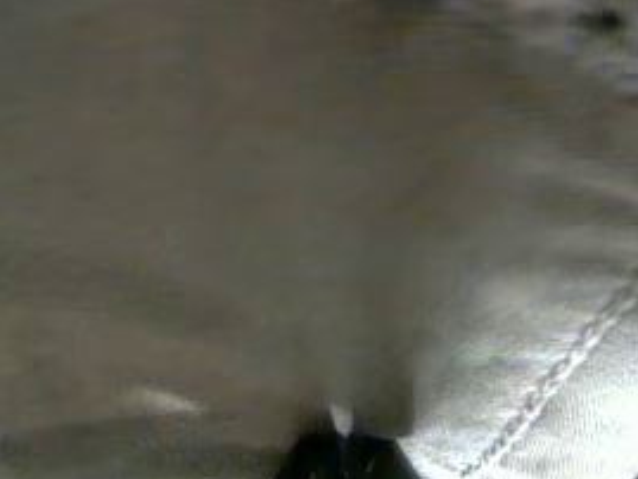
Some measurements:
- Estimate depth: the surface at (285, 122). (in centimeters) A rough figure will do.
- 7 centimeters
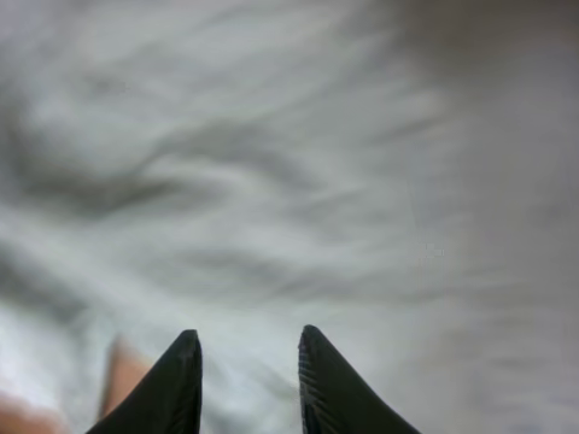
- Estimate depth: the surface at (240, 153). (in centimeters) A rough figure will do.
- 19 centimeters
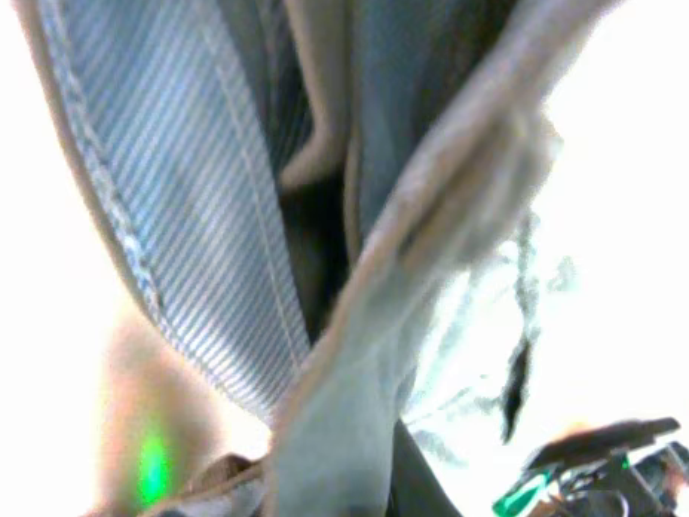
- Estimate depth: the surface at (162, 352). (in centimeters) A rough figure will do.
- 18 centimeters
